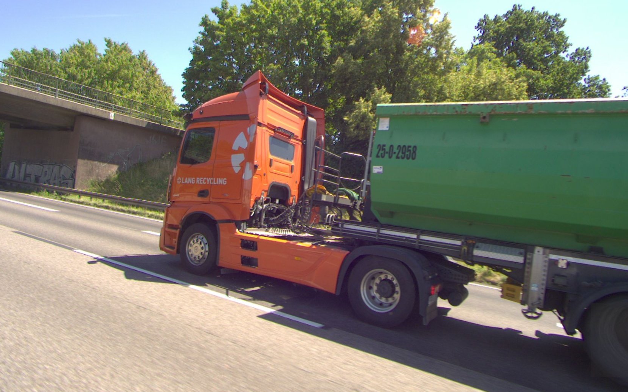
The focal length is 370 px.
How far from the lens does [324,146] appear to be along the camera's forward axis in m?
7.88

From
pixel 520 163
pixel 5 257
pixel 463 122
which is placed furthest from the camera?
pixel 5 257

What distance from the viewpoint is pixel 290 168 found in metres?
6.25

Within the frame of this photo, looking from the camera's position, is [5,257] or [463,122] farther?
[5,257]

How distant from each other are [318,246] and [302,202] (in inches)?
42.5

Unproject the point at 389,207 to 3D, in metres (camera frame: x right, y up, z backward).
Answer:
(1.38, -0.20, -6.77)

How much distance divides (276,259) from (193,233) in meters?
2.08

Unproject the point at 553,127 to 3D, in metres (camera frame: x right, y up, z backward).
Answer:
(2.91, 0.80, -4.55)

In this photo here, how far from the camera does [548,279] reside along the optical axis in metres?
4.76

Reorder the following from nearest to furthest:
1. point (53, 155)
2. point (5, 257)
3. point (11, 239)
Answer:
1. point (5, 257)
2. point (11, 239)
3. point (53, 155)

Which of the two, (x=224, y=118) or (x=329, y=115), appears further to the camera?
(x=329, y=115)

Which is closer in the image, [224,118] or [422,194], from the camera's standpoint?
[422,194]

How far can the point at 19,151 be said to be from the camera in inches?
1253

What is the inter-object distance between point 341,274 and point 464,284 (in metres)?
1.72

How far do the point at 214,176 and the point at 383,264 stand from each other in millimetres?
3750

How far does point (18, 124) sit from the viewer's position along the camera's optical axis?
3156 centimetres

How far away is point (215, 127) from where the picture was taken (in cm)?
769

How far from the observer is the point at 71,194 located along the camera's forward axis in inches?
940

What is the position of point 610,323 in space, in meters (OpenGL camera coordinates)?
(3.83, -1.59, -4.77)

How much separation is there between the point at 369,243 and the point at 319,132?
2.48 metres

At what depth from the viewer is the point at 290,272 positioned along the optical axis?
6220 mm

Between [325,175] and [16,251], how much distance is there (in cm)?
624

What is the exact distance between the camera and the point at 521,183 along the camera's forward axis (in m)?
4.63
